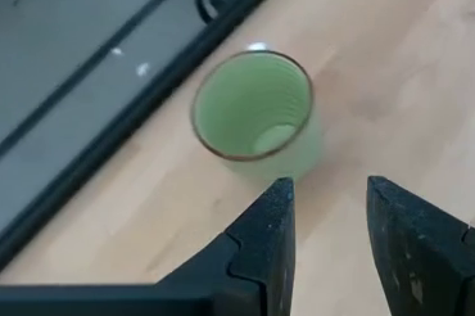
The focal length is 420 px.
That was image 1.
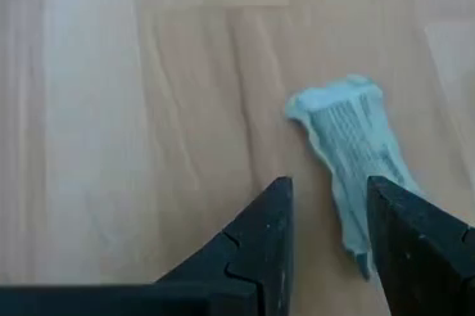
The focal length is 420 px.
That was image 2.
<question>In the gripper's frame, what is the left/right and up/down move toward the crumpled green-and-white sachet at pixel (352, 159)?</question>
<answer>Right by 0.7cm / up by 0.6cm.</answer>
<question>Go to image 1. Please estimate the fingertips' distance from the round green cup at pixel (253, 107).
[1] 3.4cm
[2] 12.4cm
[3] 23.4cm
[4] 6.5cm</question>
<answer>3</answer>
